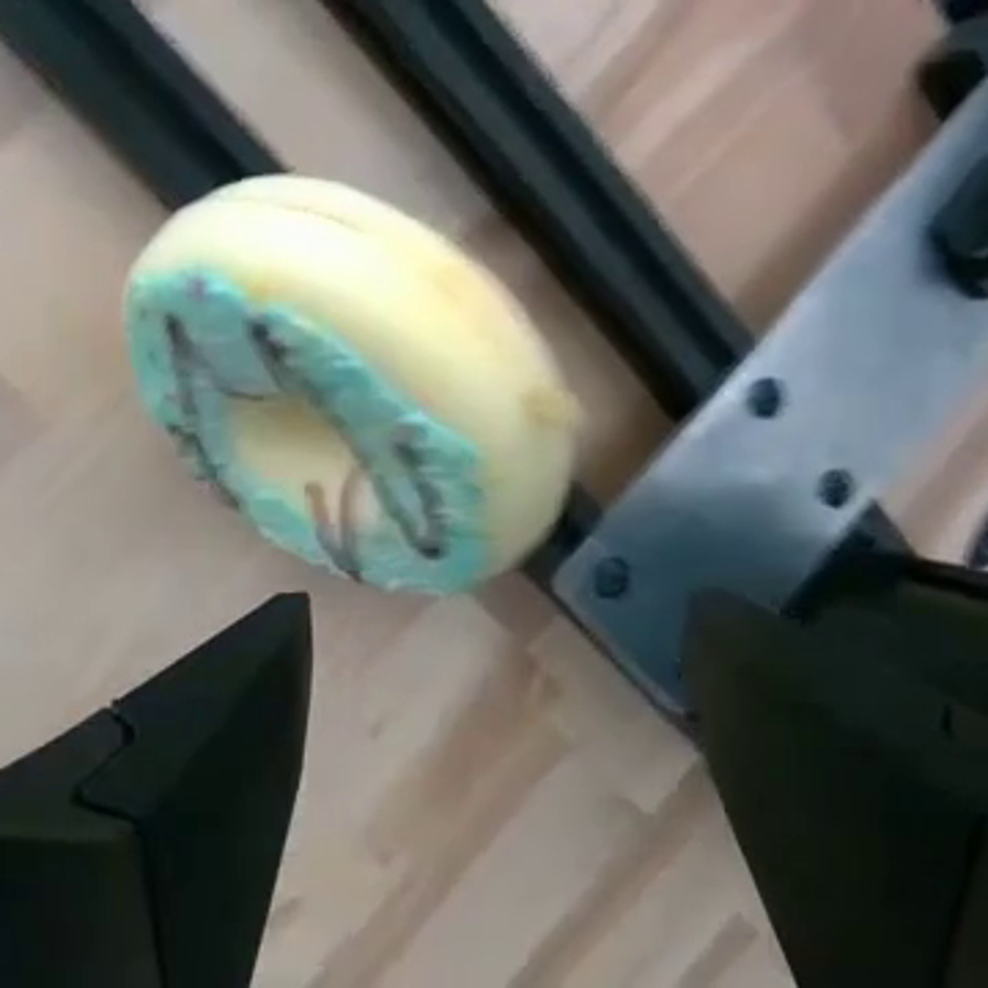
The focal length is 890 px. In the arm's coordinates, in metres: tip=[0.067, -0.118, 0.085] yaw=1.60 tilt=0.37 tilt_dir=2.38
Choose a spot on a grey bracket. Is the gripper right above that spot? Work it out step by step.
Grey bracket: at (800, 470)
Going straight down, the gripper lands at: (412, 564)
Error right in the image ≈ 0.104 m
Error up in the image ≈ 0.013 m
Image right, in the arm's axes = (cos(yaw), sin(yaw)) = (cos(1.60), sin(1.60)) = (-0.029, 1.000)
Image up, in the arm's axes = (-sin(yaw), cos(yaw)) = (-1.000, -0.029)
Move = error right · image right + error up · image up = 0.104 · (-0.029, 1.000) + 0.013 · (-1.000, -0.029) = (-0.016, 0.104) m
New position = tip + move = (0.067, -0.118) + (-0.016, 0.104) = (0.051, -0.014) m
Length of the move = √((-0.016)² + 0.104²) = 0.105 m
Lined up (within 0.02 m)? 0.105 ≥ 0.02, so no
